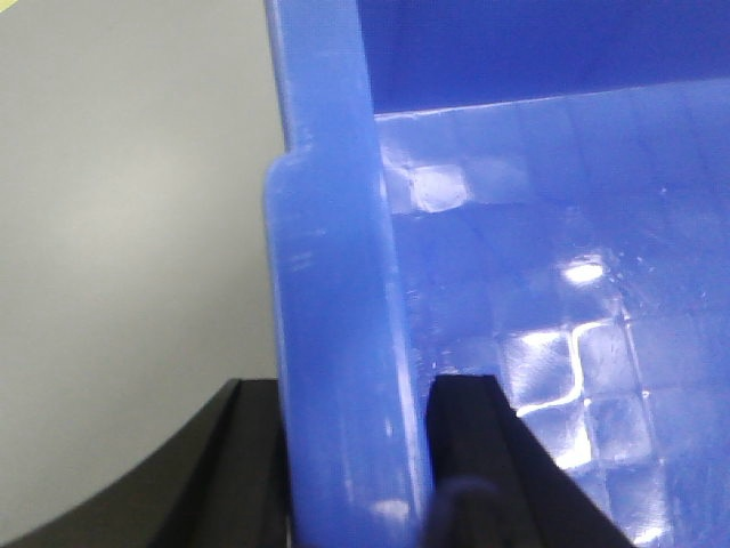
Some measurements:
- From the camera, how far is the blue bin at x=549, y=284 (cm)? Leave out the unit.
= 26.3
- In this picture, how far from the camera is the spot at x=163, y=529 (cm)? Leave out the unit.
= 6.3
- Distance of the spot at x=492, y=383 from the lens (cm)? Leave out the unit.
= 9.8
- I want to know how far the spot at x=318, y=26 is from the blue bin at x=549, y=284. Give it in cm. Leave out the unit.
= 20.2
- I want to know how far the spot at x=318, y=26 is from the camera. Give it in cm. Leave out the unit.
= 9.4
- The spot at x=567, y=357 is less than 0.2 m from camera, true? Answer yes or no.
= No
